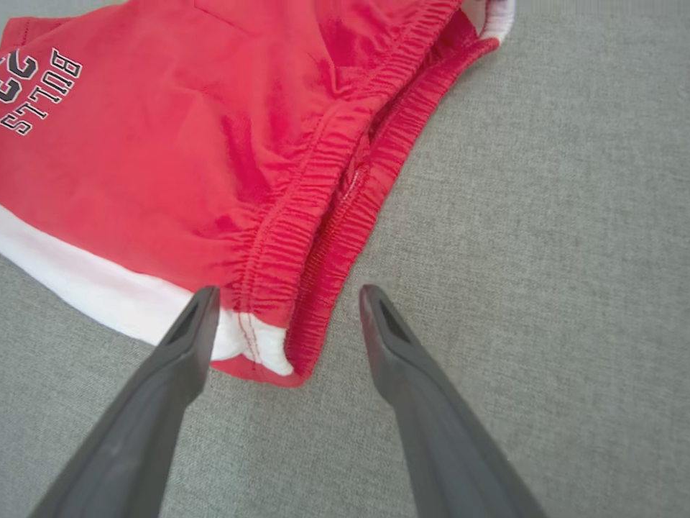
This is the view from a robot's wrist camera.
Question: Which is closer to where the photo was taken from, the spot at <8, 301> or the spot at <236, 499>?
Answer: The spot at <236, 499>.

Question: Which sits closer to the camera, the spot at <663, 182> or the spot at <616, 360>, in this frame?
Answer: The spot at <616, 360>.

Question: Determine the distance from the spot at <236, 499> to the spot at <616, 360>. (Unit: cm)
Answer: About 14 centimetres.

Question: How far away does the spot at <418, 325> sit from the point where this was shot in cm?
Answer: About 13 centimetres.

